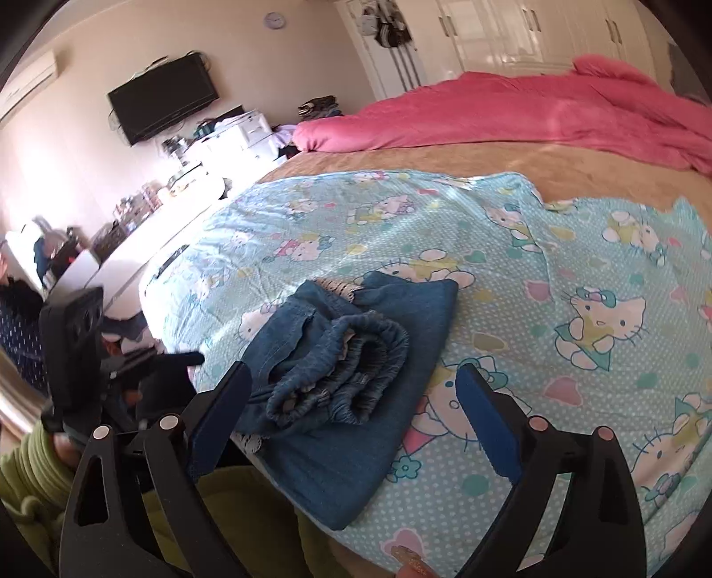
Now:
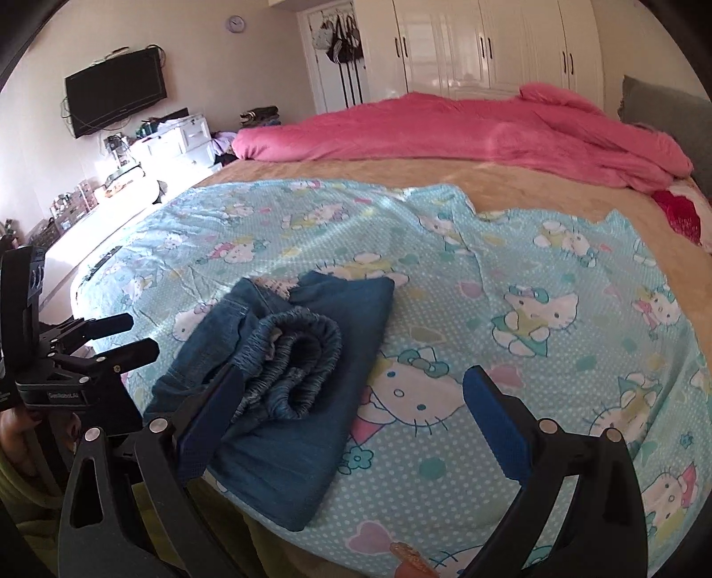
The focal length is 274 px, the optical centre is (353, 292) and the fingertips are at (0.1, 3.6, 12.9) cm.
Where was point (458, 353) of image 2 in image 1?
[518, 364]
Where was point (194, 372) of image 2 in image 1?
[258, 372]
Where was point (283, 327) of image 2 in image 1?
[356, 329]
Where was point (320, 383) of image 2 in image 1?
[381, 390]
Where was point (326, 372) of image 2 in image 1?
[388, 379]
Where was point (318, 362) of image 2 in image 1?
[382, 367]
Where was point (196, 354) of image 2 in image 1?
[259, 354]
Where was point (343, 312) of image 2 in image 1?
[409, 317]
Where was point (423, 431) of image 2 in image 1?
[473, 445]
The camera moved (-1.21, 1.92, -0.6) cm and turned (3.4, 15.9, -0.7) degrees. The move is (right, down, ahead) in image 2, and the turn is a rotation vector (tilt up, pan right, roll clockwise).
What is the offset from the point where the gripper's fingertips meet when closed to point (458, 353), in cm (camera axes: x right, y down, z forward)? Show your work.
In image 1: (518, 364)
Lens distortion: too large to triangulate
Depth ~ 22.1 cm
Right of the camera ~ 9.1 cm
Down from the camera ~ 5.3 cm
Offset = (right, down, depth) - fingertips = (9.1, 5.3, 22.1) - (0.1, 3.6, 12.9) = (9.0, 1.7, 9.2) cm
Between the fingers? no
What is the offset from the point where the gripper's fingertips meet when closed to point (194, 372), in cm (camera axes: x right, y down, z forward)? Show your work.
In image 1: (258, 372)
Lens distortion: too large to triangulate
Depth ~ 19.8 cm
Right of the camera ~ -13.6 cm
Down from the camera ~ 6.9 cm
Offset = (right, down, depth) - fingertips = (-13.6, 6.9, 19.8) - (0.1, 3.6, 12.9) = (-13.7, 3.3, 6.9) cm
Between the fingers? no
